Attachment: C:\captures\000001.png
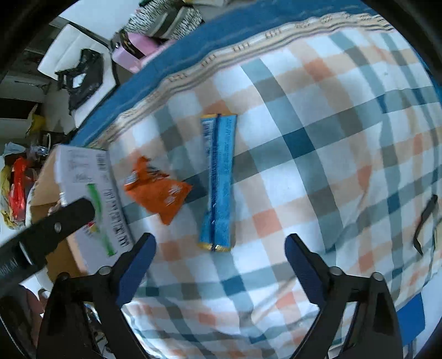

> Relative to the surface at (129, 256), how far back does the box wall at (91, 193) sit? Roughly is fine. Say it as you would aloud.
Thirteen centimetres.
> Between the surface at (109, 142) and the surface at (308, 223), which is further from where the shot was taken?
The surface at (109, 142).
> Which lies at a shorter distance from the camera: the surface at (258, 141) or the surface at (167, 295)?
The surface at (258, 141).
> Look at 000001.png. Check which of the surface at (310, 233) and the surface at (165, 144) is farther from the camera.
The surface at (165, 144).
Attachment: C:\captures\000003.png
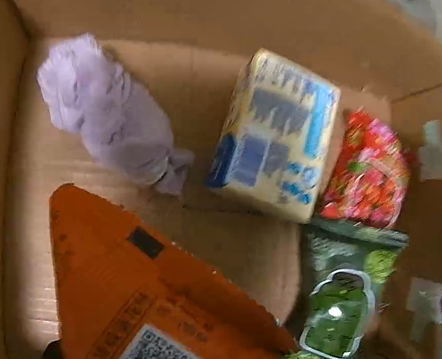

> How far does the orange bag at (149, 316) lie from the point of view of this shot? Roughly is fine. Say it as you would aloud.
Seven centimetres.
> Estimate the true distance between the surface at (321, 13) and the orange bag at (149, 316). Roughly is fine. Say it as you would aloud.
Nineteen centimetres.
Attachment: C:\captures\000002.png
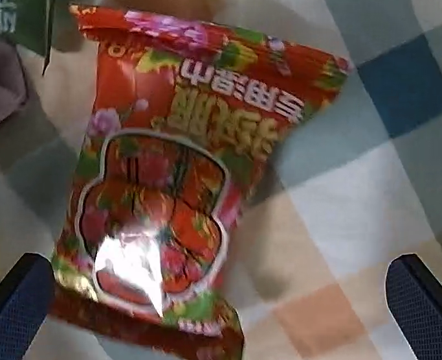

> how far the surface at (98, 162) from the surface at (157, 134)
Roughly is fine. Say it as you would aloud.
Two centimetres.
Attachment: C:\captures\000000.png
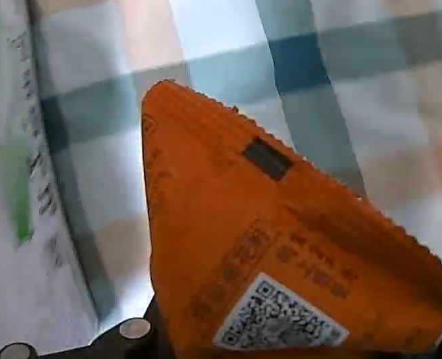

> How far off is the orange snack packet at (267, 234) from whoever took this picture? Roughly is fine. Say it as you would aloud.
Seven centimetres.
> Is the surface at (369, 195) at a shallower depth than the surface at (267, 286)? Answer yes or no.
No.
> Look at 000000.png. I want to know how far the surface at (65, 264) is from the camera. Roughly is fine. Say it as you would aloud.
Seventeen centimetres.
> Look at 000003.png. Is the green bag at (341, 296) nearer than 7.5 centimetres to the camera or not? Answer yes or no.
No.
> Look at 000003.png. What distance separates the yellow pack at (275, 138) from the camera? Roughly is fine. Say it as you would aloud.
Eighteen centimetres.
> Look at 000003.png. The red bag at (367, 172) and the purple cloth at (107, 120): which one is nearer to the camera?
The purple cloth.
